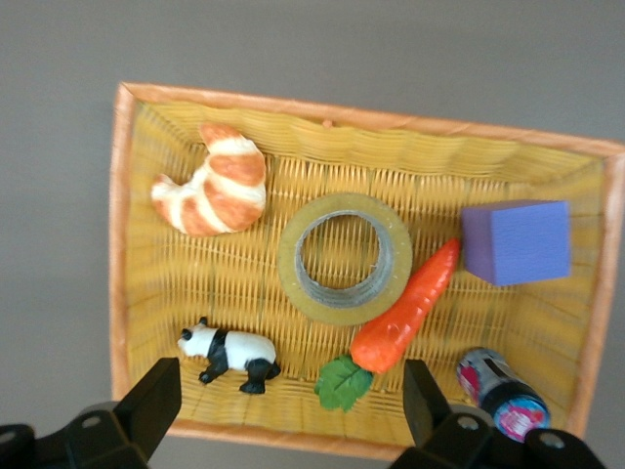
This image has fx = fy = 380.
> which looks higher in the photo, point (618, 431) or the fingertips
The fingertips.
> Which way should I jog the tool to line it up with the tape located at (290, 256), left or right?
Left.
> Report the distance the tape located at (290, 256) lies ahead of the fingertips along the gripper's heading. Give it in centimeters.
About 15 centimeters.
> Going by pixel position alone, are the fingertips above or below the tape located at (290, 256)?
Below.
